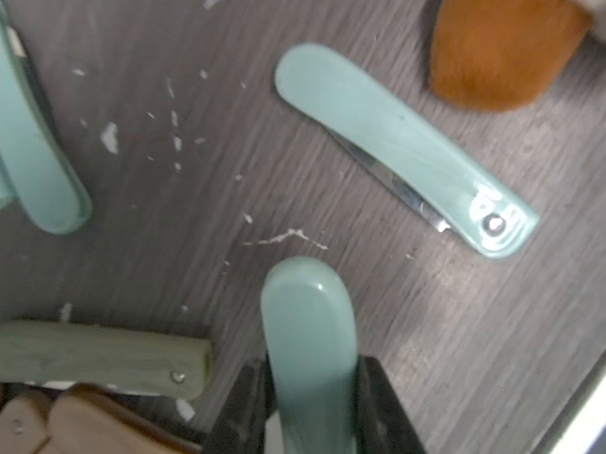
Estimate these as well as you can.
A straight line from the point at [139, 248] to the teal knife near [306, 309] would be 3.6 inches long.
From the camera's viewpoint, the farther of the teal knife near [306, 309] and the point at [426, 229] is the point at [426, 229].
Looking through the camera, the table near [171, 36] is about 5.1 inches away.
The distance from the camera to the point at [485, 71] is 4.2 inches.
The depth of the point at [108, 63] is 5.3 inches.
